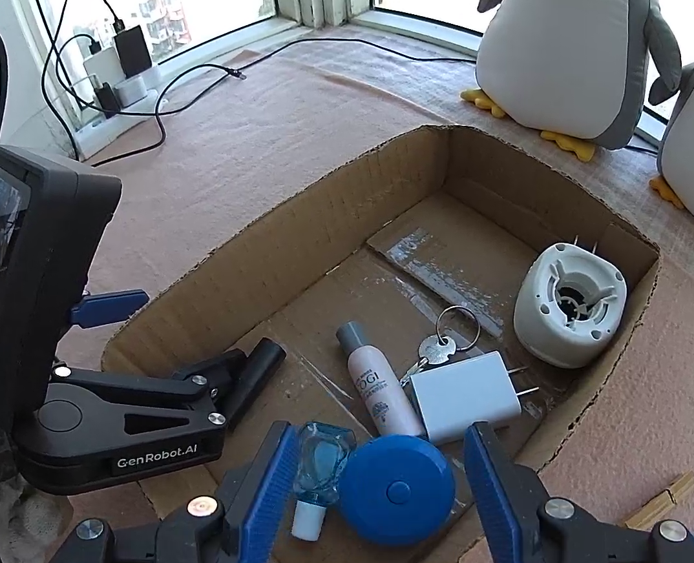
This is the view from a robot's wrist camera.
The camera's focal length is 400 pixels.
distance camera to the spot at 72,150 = 394 millimeters
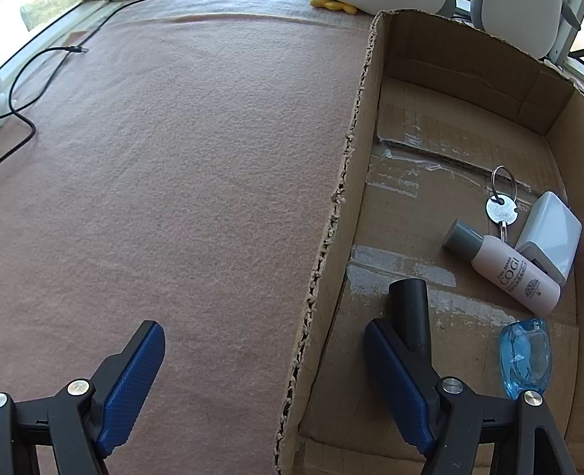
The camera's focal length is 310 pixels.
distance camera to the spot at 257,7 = 294 millimeters
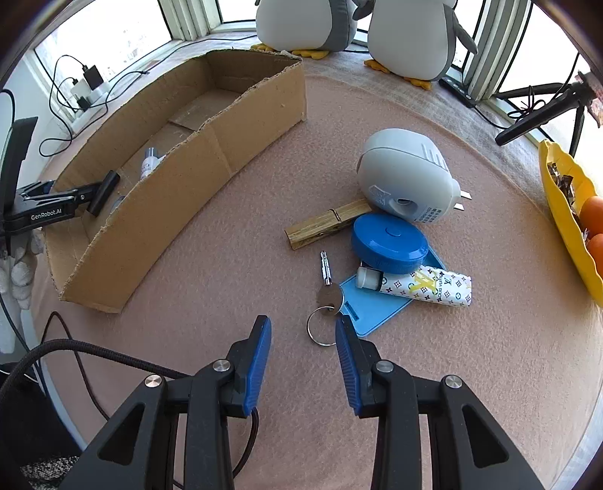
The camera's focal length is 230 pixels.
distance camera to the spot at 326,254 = 156 millimeters
